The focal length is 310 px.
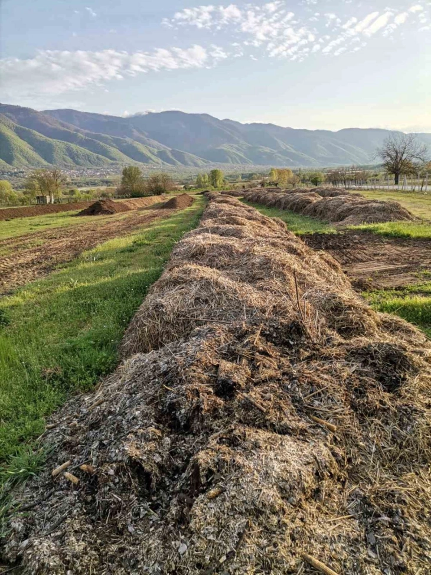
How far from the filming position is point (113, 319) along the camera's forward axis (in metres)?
6.08

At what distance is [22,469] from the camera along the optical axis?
8.70 feet

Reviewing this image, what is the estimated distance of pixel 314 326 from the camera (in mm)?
3891

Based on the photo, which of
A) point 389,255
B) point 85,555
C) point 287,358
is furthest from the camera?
point 389,255

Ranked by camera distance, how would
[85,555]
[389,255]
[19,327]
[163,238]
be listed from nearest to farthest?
[85,555], [19,327], [389,255], [163,238]

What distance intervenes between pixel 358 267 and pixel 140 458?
8831 mm

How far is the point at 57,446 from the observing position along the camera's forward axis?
2.89 meters

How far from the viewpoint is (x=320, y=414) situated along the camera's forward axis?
8.86 ft

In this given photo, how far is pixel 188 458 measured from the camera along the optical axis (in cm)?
244

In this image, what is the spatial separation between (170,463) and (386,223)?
16701 millimetres

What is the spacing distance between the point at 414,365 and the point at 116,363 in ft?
12.1

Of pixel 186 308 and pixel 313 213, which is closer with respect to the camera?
pixel 186 308

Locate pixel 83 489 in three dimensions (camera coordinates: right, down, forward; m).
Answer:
(-1.00, 1.53, 2.40)

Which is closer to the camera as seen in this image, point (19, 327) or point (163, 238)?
point (19, 327)

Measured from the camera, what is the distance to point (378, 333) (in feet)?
13.4

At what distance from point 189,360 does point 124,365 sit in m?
1.09

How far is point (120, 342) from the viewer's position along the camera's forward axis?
16.9 feet

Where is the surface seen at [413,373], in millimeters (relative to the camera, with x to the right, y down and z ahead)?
(1961, 851, 3117)

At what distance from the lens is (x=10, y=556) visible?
209cm

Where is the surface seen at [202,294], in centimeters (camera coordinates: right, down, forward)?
(-21, 12, 495)

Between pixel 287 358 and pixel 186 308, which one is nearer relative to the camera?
pixel 287 358

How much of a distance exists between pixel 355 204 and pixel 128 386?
65.6 ft

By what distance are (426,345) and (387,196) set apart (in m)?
34.8
